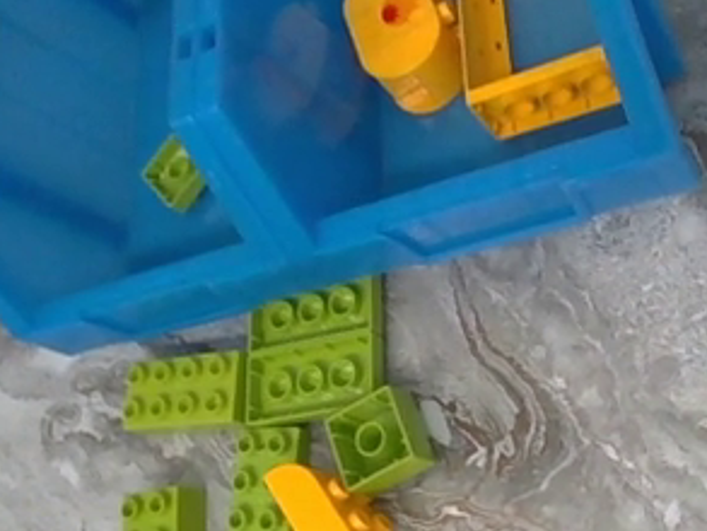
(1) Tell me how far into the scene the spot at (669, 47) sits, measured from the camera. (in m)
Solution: 0.340
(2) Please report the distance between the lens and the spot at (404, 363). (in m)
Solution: 0.392
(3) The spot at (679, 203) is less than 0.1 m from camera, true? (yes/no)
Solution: no
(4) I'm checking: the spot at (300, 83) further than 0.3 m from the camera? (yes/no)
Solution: yes
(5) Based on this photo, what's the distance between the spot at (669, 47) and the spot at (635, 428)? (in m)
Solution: 0.140
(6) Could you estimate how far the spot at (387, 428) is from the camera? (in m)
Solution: 0.361
